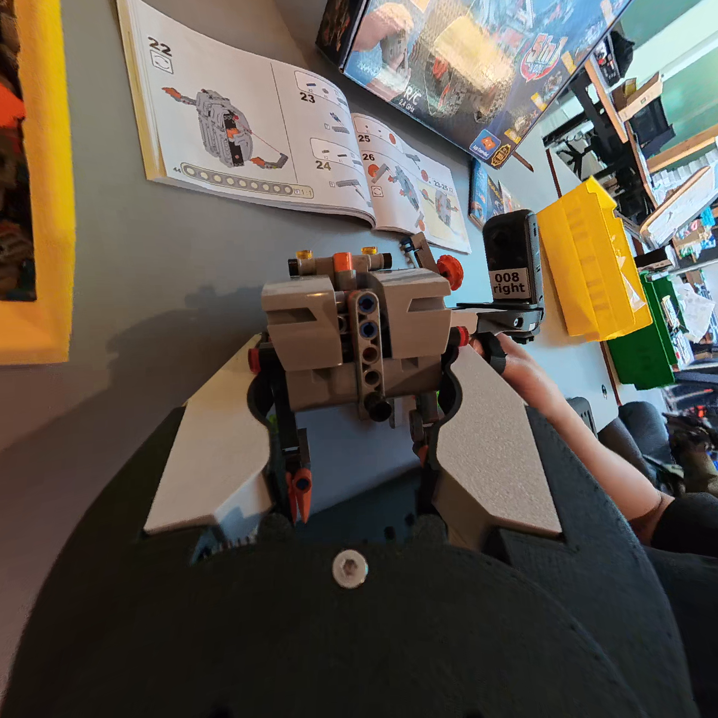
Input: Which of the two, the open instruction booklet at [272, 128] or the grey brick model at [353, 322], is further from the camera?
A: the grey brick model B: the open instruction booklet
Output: B
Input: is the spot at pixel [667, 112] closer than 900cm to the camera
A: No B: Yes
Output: B
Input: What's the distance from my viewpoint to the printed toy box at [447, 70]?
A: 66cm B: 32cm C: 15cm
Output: B
